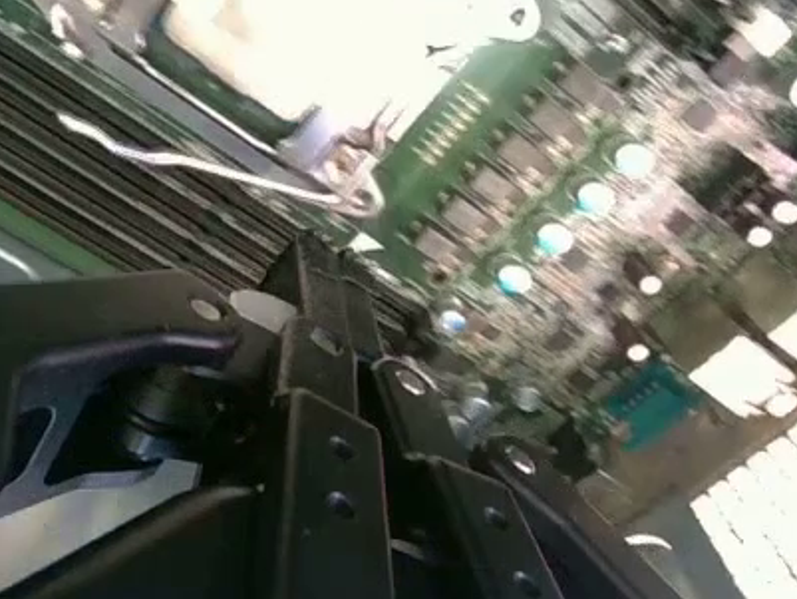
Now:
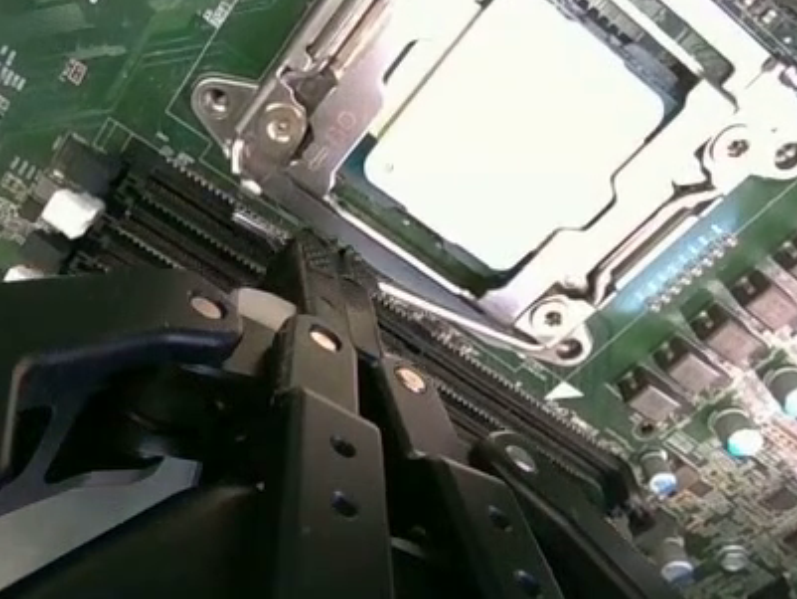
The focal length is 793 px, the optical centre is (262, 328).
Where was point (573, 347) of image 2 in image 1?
[366, 199]
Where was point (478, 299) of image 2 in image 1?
[278, 153]
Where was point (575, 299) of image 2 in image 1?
[359, 151]
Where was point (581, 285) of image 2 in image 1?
[363, 138]
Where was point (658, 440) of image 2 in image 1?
[451, 288]
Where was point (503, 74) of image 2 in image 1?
out of view
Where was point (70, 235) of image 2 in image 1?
out of view
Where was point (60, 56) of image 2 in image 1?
out of view
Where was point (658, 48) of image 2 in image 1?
out of view
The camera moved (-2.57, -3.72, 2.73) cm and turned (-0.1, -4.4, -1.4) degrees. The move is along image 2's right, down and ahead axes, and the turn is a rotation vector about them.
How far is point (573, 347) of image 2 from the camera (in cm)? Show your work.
In image 1: (366, 199)
Lens distortion: small
With the camera's turn undone = (366, 199) rotated by (0.1, 4.4, 1.4) degrees = (432, 199)
Shift in y = 199 - 347 = -148 px
Pixels from centre = 199 - 328 = -129 px
Depth = (focal length × move down - pixels from centre × move ahead) / shift = (793 × (-3.72) - (-129) × 2.73) / (-148) = (-2949.96 - (-352.17)) / (-148) = -2597.79 / (-148) = 17.6 cm
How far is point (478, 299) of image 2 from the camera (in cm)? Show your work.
In image 1: (278, 153)
Lens distortion: small
With the camera's turn undone = (278, 153) rotated by (0.1, 4.4, 1.4) degrees = (343, 152)
Shift in y = 152 - 299 = -147 px
Pixels from centre = 152 - 328 = -176 px
Depth = (focal length × move down - pixels from centre × move ahead) / shift = (793 × (-3.72) - (-176) × 2.73) / (-147) = (-2949.96 - (-480.48)) / (-147) = -2469.48 / (-147) = 16.8 cm
